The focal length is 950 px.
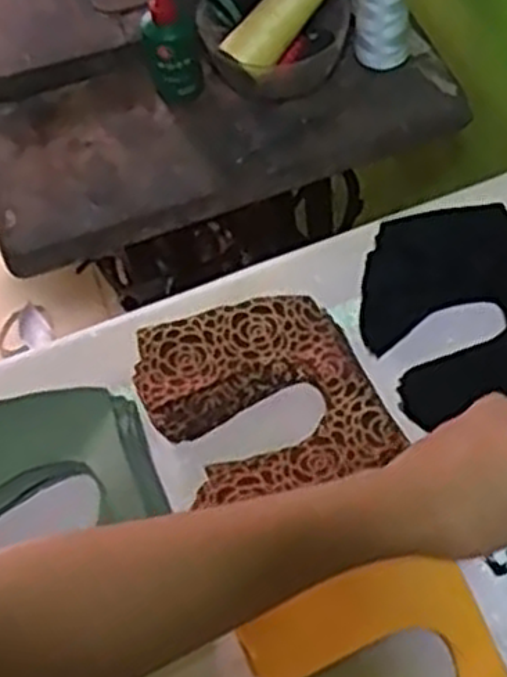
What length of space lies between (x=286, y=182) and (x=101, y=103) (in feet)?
0.580

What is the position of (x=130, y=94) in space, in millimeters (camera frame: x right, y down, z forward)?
(-104, -208, 802)

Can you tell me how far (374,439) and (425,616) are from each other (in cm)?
10.7

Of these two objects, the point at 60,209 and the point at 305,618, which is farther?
the point at 60,209

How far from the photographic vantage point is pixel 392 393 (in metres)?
0.633

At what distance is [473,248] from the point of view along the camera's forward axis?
63.8cm

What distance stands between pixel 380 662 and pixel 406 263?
0.253 metres

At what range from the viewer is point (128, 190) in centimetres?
73.7

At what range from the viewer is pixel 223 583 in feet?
1.431

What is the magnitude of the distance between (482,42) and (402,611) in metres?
0.523

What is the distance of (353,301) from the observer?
668 millimetres

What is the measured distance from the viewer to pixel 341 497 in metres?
0.456

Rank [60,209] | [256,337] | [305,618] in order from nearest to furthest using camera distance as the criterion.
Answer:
1. [305,618]
2. [256,337]
3. [60,209]

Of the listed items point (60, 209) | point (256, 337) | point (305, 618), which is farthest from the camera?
point (60, 209)

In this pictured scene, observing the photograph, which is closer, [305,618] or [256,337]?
[305,618]

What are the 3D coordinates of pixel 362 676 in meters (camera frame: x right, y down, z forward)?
(0.061, 0.182, 0.542)

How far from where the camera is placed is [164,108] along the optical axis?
78.9 cm

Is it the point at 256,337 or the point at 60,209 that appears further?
the point at 60,209

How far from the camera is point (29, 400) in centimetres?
60.8

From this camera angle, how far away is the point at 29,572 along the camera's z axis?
1.327ft

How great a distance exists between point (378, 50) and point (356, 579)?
44.6 cm

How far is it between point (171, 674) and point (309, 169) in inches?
15.31

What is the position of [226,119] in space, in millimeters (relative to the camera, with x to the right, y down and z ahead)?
(-22, -183, 782)
